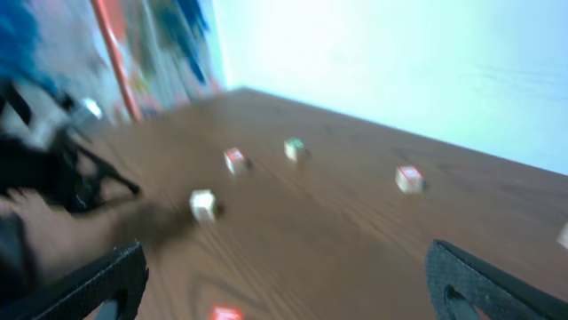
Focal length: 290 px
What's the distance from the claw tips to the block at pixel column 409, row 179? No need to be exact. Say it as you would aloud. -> Forty-four centimetres
